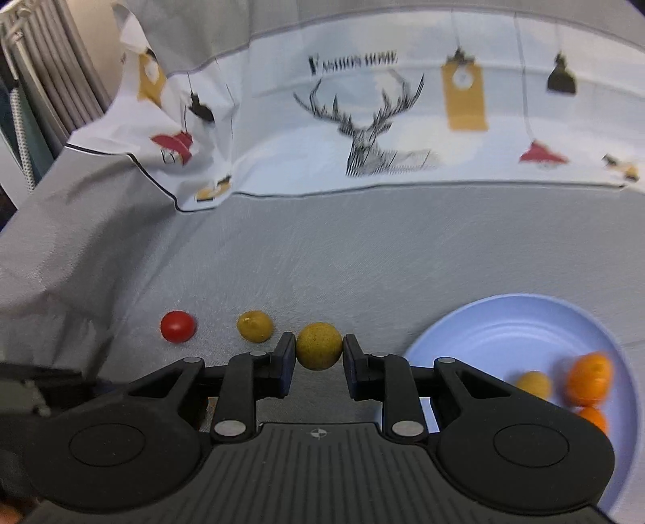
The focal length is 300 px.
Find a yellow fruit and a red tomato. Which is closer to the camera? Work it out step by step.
Yellow fruit: at (319, 342), depth ~ 13.3 cm
Red tomato: at (177, 326), depth ~ 24.9 cm
Comparison: 13.3 < 24.9
Closer to the camera: yellow fruit
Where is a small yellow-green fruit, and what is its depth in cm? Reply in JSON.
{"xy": [534, 383], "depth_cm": 14.8}
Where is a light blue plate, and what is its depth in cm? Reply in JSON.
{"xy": [507, 335], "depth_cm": 18.6}
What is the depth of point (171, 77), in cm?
39.0
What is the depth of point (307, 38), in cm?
33.4
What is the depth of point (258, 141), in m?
0.457
